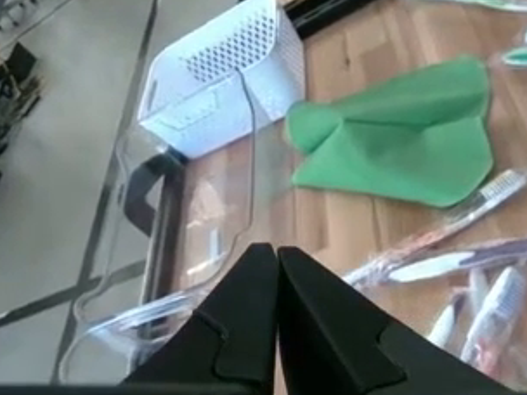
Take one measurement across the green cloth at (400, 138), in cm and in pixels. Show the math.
Physical size ≈ 17.7 cm
Opposite edges: (302, 151), (484, 127)
Apparent size = √((484 − 302)² + (151 − 127)²) = 184 px
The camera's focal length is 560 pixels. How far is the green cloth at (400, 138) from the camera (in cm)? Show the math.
Depth = focal length × physical size / apparent size = 560 × 17.7 / 184 = 53.9 cm
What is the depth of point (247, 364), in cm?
6.3
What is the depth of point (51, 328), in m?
2.387
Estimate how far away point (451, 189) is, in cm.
44.7
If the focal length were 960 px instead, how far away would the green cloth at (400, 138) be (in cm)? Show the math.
Depth = focal length × physical size / apparent size = 960 × 17.7 / 184 = 92.3 cm
